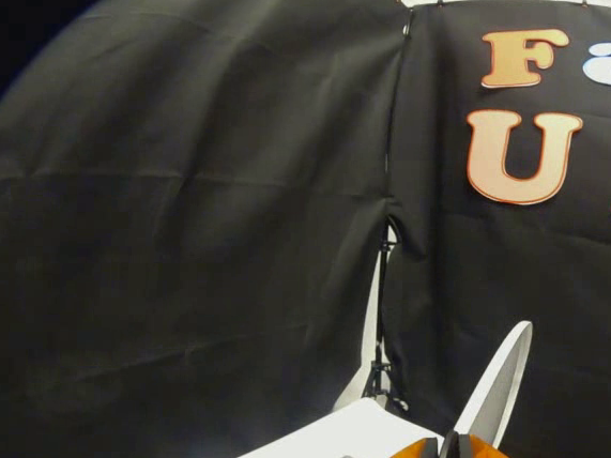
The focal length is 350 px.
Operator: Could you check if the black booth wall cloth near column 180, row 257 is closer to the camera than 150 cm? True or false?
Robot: True.
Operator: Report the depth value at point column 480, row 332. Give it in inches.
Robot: 39.1 in.
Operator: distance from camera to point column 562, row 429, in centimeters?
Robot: 67.2 cm.
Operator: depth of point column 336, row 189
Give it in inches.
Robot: 46.4 in.
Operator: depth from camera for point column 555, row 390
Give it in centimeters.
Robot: 72.4 cm.
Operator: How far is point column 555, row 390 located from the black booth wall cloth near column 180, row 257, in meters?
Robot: 1.168 m.
